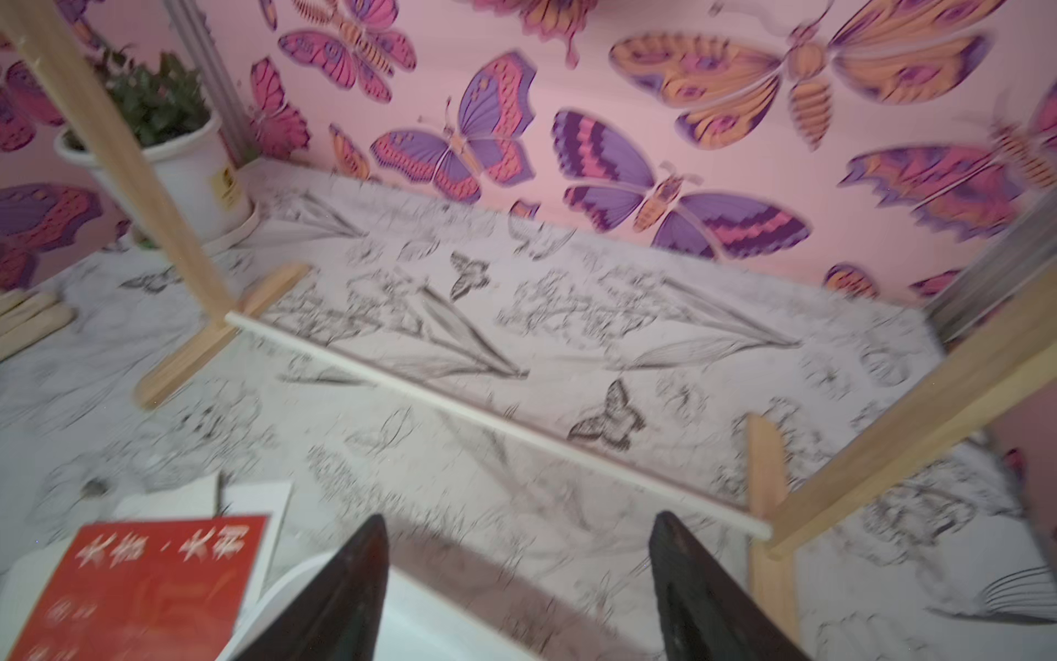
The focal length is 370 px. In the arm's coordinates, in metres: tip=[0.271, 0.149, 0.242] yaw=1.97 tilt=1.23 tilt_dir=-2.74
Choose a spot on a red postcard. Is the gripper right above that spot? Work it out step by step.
Red postcard: at (145, 590)
Going straight down, the gripper lands at: (524, 648)
Offset right in the picture ≈ -0.284 m
Offset up in the picture ≈ 0.029 m
Picture right, in the arm's axes = (cos(yaw), sin(yaw)) = (cos(1.97), sin(1.97)) = (-0.389, 0.921)
Picture up, in the arm's axes = (-sin(yaw), cos(yaw)) = (-0.921, -0.389)
Move = offset right × picture right + offset up × picture up = -0.284 × (-0.389, 0.921) + 0.029 × (-0.921, -0.389) = (0.084, -0.273) m
New position = tip + move = (0.271, 0.149) + (0.084, -0.273) = (0.355, -0.124) m
Distance to move = √(0.084² + (-0.273)²) = 0.286 m
Lined up (within 0.02 m)? 0.286 ≥ 0.02, so no
